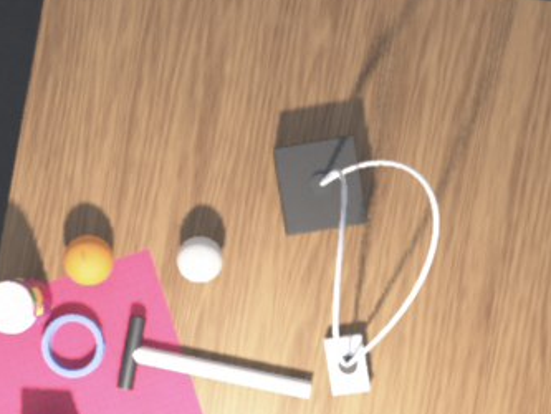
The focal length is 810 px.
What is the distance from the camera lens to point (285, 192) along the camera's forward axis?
1.18 metres

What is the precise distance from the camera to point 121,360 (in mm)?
1184

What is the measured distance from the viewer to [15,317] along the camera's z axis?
3.557 feet

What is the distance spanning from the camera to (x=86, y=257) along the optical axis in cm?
114.5

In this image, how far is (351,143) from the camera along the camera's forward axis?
3.896 ft

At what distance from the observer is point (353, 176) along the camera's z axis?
3.884ft

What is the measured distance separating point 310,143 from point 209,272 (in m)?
0.23

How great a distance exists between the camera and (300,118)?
4.070ft

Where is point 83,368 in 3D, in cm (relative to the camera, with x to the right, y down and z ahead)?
(-28.9, 24.5, 119.3)

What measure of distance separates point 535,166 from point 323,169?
1.008ft

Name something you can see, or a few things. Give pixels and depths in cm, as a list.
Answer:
- hammer (196, 366): 118.2 cm
- jar (17, 305): 108.5 cm

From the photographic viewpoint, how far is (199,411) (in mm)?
1202

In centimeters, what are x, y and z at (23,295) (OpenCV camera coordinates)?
(-34.7, 12.2, 108.7)
